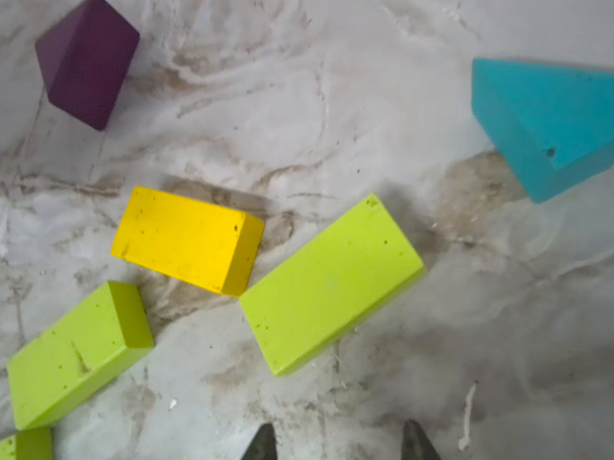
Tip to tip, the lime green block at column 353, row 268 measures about 5.8 centimeters.
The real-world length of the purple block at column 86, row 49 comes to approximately 5.6 centimeters.
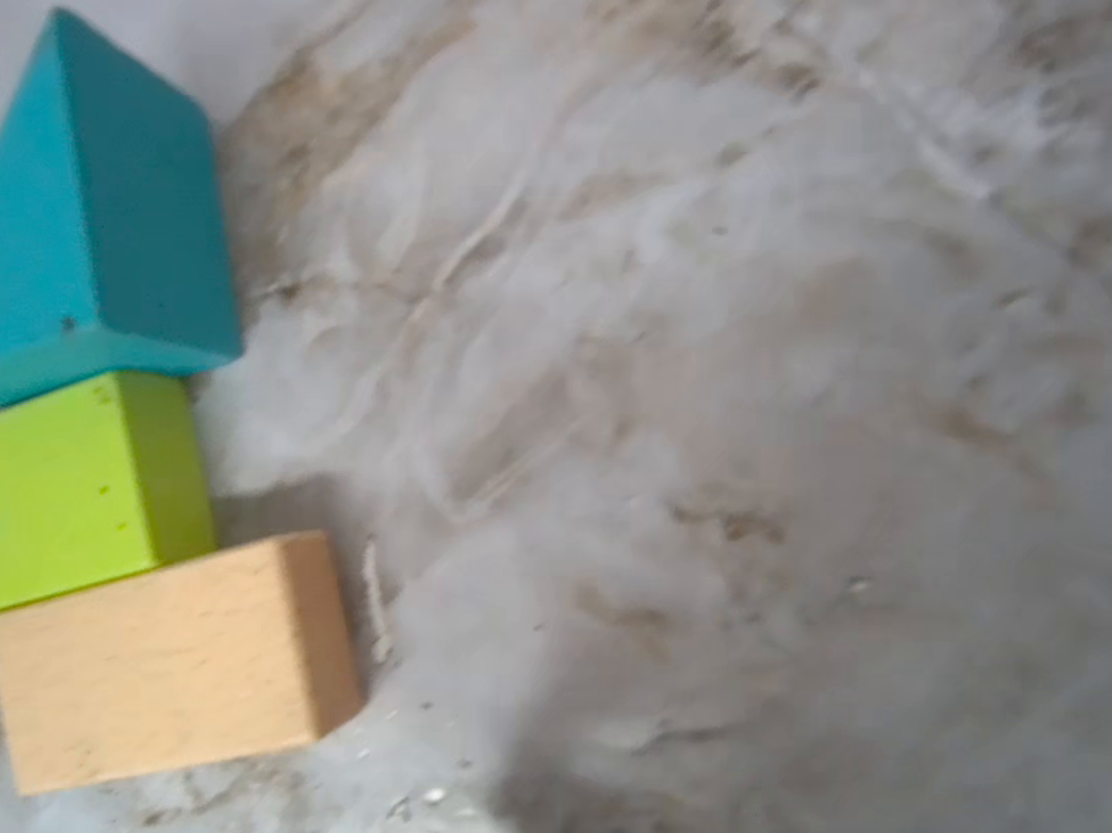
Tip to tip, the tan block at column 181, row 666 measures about 6.0 centimeters.
